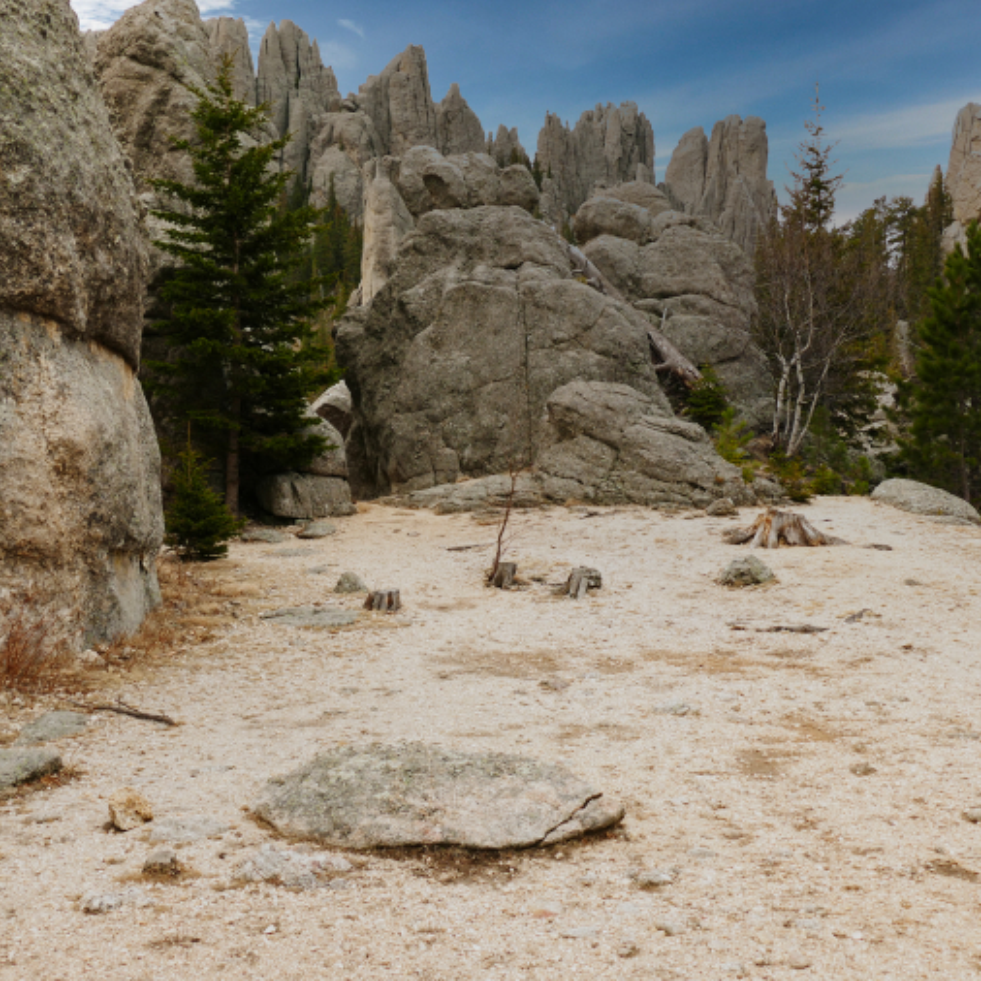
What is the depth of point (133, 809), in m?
4.340
